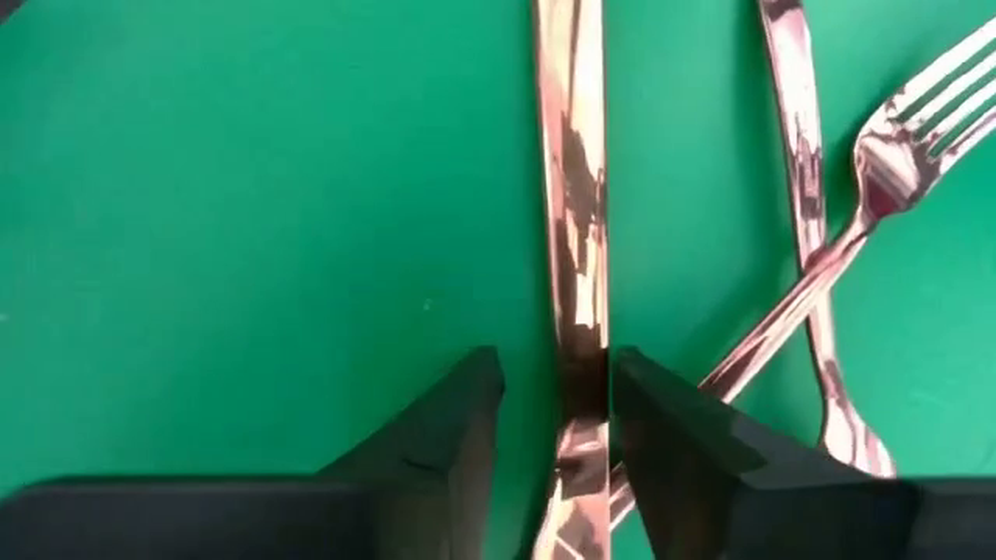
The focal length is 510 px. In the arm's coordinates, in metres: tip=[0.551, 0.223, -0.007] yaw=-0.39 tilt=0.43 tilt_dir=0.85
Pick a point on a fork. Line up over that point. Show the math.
Fork: at (887, 148)
Where the gripper would land: (549, 367)
Gap right in the picture ≈ 0.061 m
Gap up in the picture ≈ 0.043 m
Picture right, in the arm's axes = (cos(yaw), sin(yaw)) = (cos(-0.39), sin(-0.39)) = (0.925, -0.380)
Picture up, in the arm's axes = (-sin(yaw), cos(yaw)) = (0.380, 0.925)
Move = gap right * picture right + gap up * picture up = 0.061 * (0.925, -0.380) + 0.043 * (0.380, 0.925) = (0.073, 0.017) m
Goal = tip + move = (0.551, 0.223) + (0.073, 0.017) = (0.624, 0.240) m
Distance to move = sqrt(0.073^2 + 0.017^2) = 0.075 m
Lined up to begin with (within 0.02 m)? 0.075 >= 0.02, so no
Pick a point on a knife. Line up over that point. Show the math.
Knife: at (575, 234)
Where the gripper would land: (549, 367)
Gap right in the picture ≈ 0.000 m
Gap up in the picture ≈ 0.026 m
Picture right, in the arm's axes = (cos(yaw), sin(yaw)) = (cos(-0.39), sin(-0.39)) = (0.925, -0.380)
Picture up, in the arm's axes = (-sin(yaw), cos(yaw)) = (0.380, 0.925)
Move = gap right * picture right + gap up * picture up = 0.000 * (0.925, -0.380) + 0.026 * (0.380, 0.925) = (0.010, 0.024) m
Goal = tip + move = (0.551, 0.223) + (0.010, 0.024) = (0.561, 0.247) m
Distance to move = sqrt(0.010^2 + 0.024^2) = 0.026 m
Lined up to begin with (within 0.02 m)? 0.026 >= 0.02, so no
